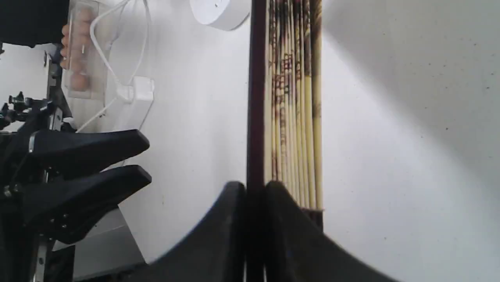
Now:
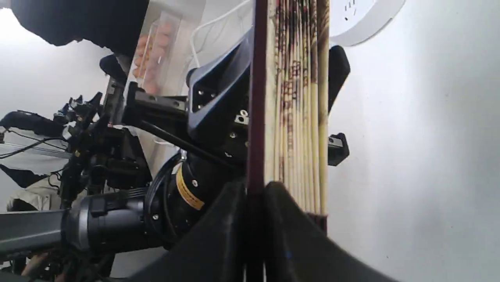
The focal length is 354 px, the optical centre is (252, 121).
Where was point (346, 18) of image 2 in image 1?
[216, 5]
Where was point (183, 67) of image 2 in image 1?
[105, 56]
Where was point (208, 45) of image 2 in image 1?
[122, 31]
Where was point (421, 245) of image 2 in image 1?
hidden
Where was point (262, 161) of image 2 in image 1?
moved
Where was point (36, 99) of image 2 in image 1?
out of view
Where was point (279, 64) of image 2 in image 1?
moved
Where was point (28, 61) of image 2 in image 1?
out of view
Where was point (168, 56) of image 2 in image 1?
[92, 45]
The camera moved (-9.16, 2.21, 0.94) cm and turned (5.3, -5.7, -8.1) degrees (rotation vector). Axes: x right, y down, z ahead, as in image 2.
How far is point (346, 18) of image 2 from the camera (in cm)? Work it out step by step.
In image 1: (216, 5)
Lens distortion: small
Corrected for the turn = (216, 5) rotated by (-5.3, 5.7, 8.1) degrees = (266, 39)
Shift in x = 266 - 346 = -80 px
Pixels from centre = 266 - 252 = 14 px
Depth = (focal length * move right - pixels from centre * move ahead) / shift = (354 * (-9.16) - 14 * 0.94) / (-80) = (-3242.64 - 13.16) / (-80) = -3255.8 / (-80) = 40.7 cm
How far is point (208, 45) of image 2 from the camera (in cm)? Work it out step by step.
In image 1: (122, 31)
Lens distortion: small
Corrected for the turn = (122, 31) rotated by (-5.3, 5.7, 8.1) degrees = (174, 53)
Shift in x = 174 - 208 = -34 px
Pixels from centre = 174 - 252 = -78 px
Depth = (focal length * move right - pixels from centre * move ahead) / shift = (354 * (-9.16) - (-78) * 0.94) / (-34) = (-3242.64 - (-73.32)) / (-34) = -3169.32 / (-34) = 93.2 cm
